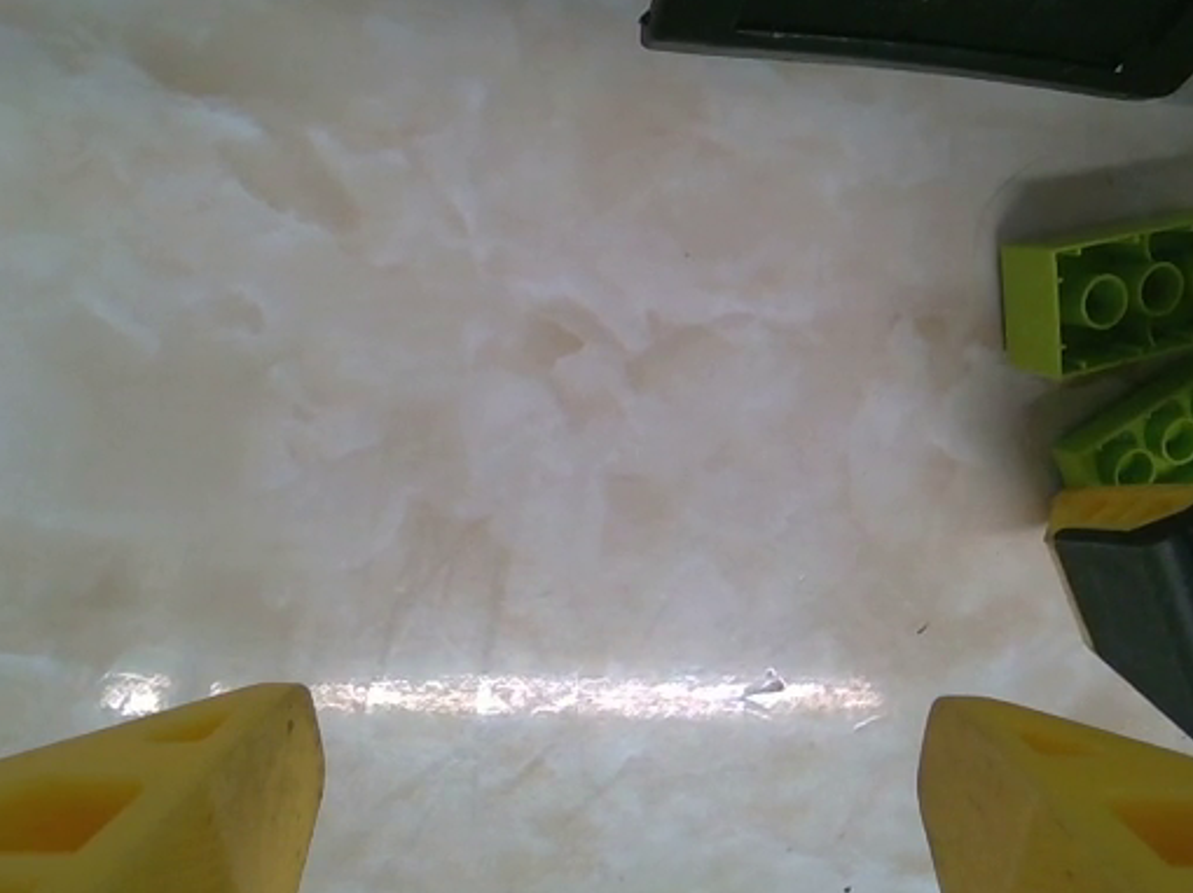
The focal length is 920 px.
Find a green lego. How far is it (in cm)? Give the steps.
Pixel: (1095, 300)
Edge pixels: (1127, 225), (1149, 357)
Apparent span = √((1149 − 1127)² + (357 − 225)²) = 134 px
Actual span ≈ 3.4 cm
Distance = focal length × actual span ÷ apparent span = 920 × 3.4 ÷ 134 = 23.3 cm
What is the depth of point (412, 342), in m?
0.203
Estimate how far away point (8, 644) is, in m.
0.195
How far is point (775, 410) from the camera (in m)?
0.227
